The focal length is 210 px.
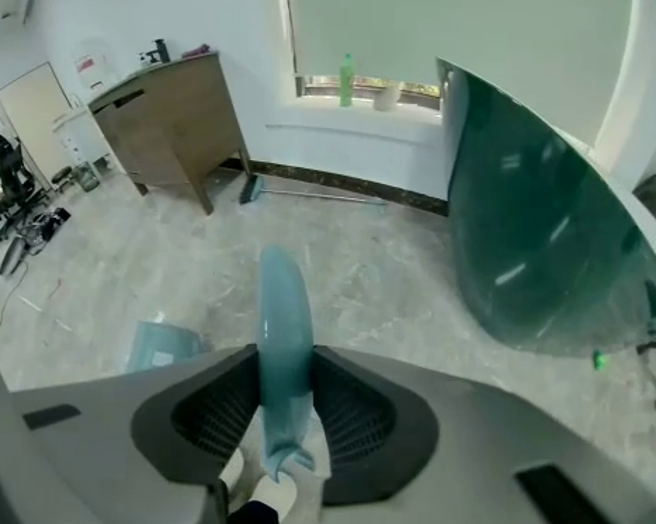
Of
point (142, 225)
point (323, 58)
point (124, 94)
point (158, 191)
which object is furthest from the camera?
point (158, 191)

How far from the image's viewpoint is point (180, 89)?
63.4cm

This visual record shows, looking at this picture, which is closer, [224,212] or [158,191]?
[224,212]

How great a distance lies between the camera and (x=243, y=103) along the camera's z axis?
0.941 meters

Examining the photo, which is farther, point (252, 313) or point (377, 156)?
point (377, 156)

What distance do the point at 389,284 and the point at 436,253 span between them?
295 millimetres

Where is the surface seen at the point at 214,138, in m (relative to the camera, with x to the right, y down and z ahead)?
(-0.595, -0.677, 0.932)

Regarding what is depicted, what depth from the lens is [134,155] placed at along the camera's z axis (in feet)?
2.631

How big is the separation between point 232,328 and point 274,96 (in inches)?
43.52

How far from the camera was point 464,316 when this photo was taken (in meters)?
0.764

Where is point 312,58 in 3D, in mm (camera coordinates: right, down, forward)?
(-28, -1030, 819)

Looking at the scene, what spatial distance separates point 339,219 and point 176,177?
2.909 ft

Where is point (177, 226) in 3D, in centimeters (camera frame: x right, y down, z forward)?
(-85.0, -19.7, 100.8)

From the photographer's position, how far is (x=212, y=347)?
25.41 inches

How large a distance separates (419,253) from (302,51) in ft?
3.782

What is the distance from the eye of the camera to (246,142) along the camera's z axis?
45.47 inches

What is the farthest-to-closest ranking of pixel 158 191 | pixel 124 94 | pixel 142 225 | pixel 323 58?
pixel 158 191
pixel 142 225
pixel 323 58
pixel 124 94

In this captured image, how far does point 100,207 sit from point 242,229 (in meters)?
1.578

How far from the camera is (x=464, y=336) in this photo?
71.8 cm

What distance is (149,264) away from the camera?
837mm

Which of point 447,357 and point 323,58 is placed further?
point 323,58

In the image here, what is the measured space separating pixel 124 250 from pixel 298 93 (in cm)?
140.5

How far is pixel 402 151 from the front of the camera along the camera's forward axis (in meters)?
0.914
